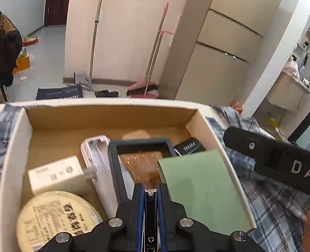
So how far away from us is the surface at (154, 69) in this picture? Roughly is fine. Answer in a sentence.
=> It's about 1594 mm away.
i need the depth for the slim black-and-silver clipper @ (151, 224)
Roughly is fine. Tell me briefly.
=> Close to 86 mm.
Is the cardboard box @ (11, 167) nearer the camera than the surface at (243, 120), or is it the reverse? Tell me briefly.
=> The cardboard box @ (11, 167), I think.
